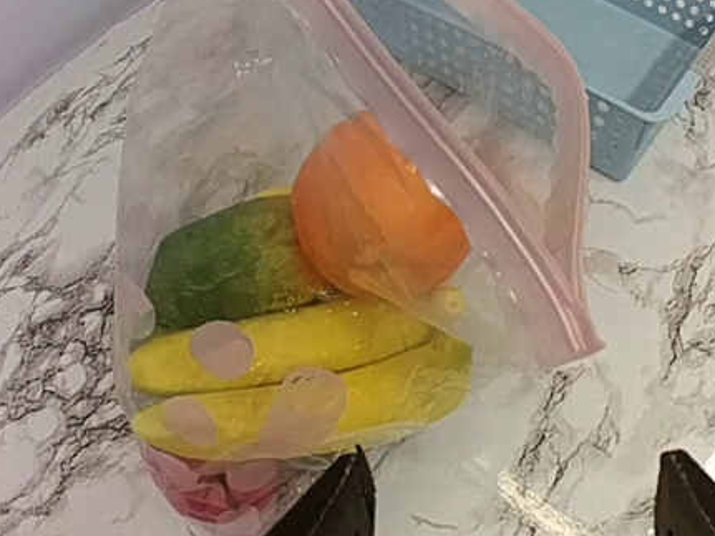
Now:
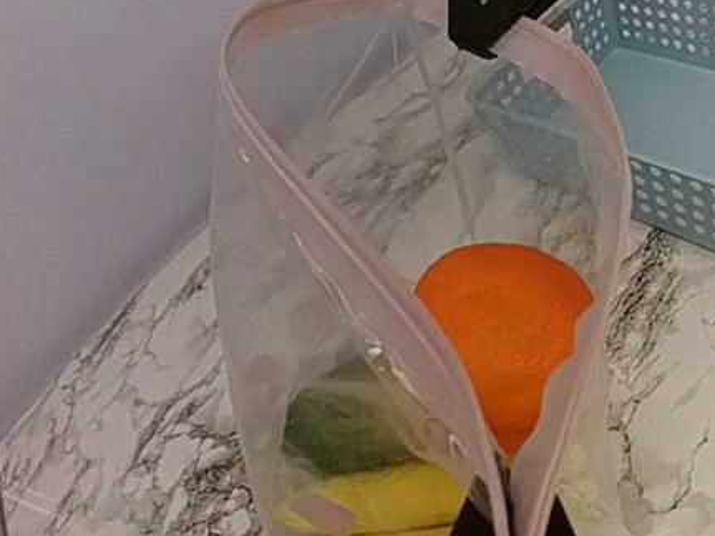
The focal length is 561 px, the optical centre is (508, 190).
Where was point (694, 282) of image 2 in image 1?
[528, 168]
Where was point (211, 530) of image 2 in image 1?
[45, 387]
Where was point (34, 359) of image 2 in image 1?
out of view
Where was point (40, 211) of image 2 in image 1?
out of view
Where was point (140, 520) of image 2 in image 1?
out of view
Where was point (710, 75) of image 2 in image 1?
out of view
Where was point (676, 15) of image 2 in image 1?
out of view
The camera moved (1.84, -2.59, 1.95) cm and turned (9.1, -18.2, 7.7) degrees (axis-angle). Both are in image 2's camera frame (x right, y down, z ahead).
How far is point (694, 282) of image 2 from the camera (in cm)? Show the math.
Same point in image 1: (528, 168)
Lens distortion: too large to triangulate
Depth ≈ 37.0 cm
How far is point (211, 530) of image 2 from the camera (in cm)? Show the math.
Same point in image 1: (45, 387)
Lens distortion: too large to triangulate
Depth ≈ 32.7 cm
